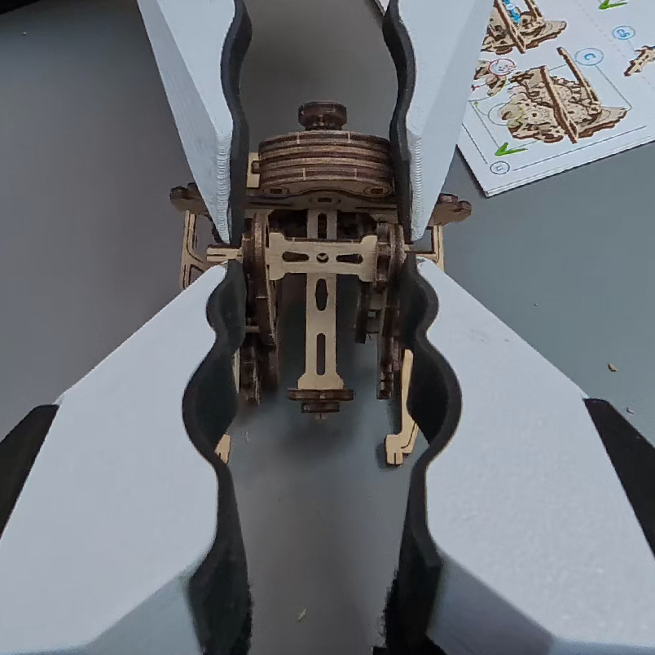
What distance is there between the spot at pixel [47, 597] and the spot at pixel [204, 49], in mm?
Approximately 111 millimetres.

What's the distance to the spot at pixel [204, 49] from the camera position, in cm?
Approximately 13.8 centimetres.

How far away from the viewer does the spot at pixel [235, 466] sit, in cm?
Somewhere near 18.7 centimetres.

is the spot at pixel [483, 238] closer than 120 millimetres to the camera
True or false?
false

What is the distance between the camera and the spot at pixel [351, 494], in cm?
Roughly 17.5 centimetres.

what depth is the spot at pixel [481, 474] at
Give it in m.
About 0.082 metres.

